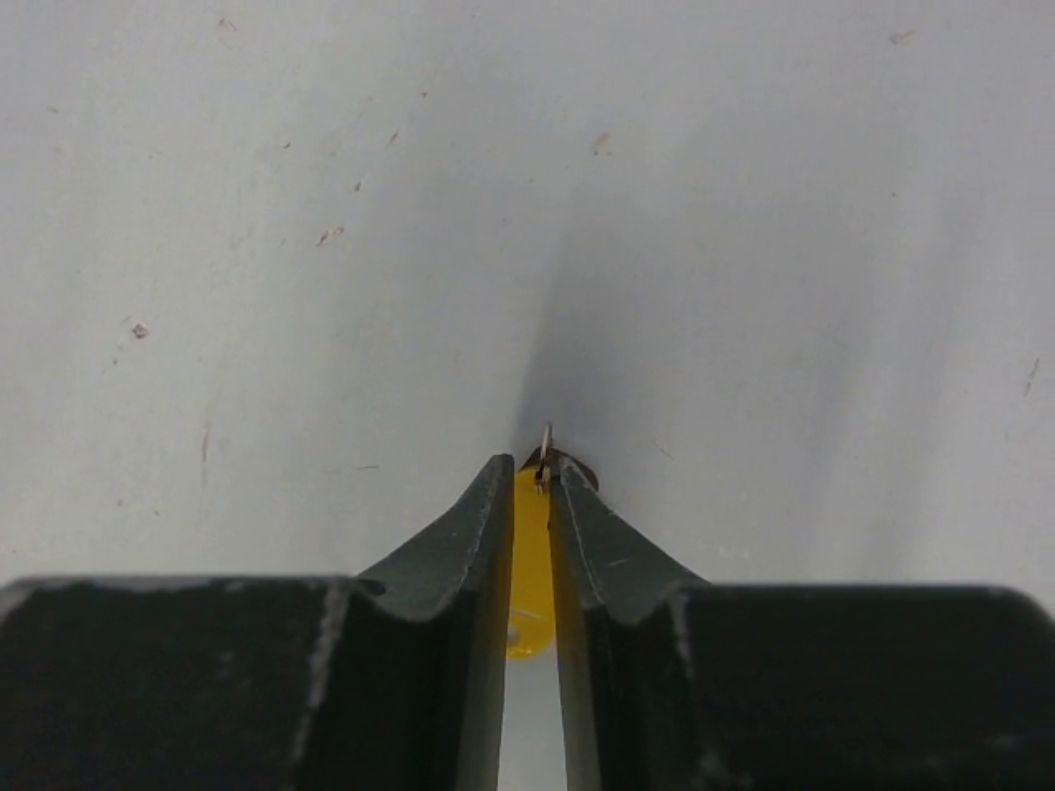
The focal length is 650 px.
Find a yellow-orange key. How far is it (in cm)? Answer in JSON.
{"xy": [533, 627], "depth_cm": 16.5}
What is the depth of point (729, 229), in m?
0.17
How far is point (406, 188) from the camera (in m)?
0.18
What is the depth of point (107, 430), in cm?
17.9
